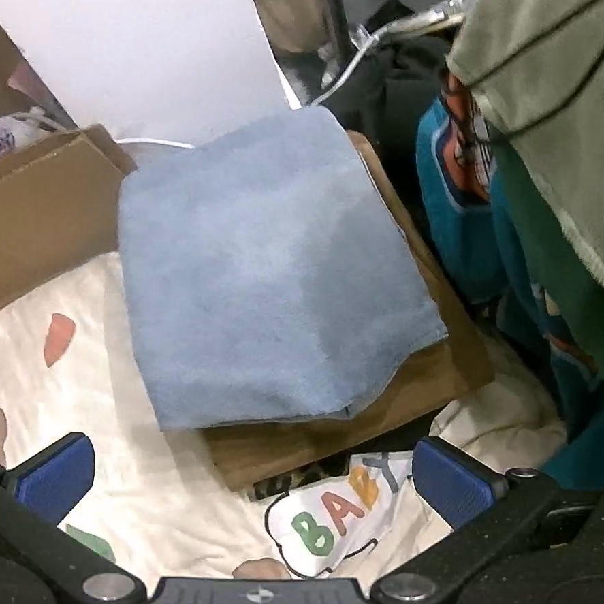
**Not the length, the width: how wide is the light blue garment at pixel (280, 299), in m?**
Approximately 0.254 m

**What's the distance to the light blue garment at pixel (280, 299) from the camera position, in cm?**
Approximately 43.6 cm

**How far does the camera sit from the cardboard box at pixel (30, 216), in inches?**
Approximately 23.4 in

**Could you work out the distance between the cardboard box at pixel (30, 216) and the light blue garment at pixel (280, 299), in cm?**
Approximately 36.9 cm

